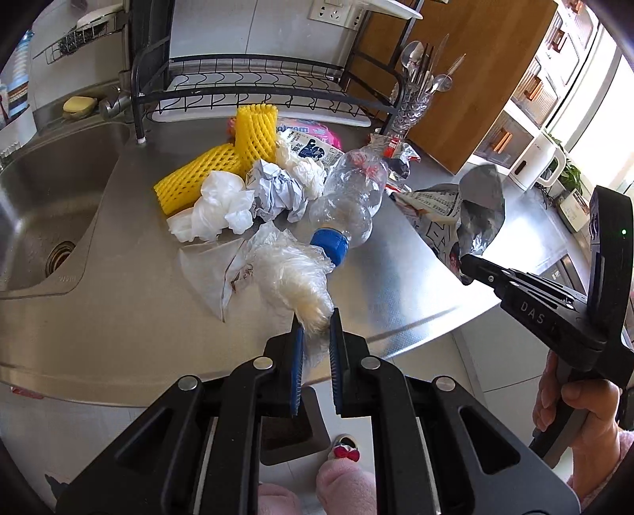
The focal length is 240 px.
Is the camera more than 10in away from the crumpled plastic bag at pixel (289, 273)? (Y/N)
N.

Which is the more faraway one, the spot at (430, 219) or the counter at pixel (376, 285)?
Looks like the counter at pixel (376, 285).

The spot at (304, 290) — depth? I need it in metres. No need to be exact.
Roughly 0.12m.

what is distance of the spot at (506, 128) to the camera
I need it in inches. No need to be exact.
Somewhere near 18in.

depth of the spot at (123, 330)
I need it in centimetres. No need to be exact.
I'd estimate 14cm.

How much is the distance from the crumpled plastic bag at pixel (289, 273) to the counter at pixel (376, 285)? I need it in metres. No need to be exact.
Looks like 0.13m.

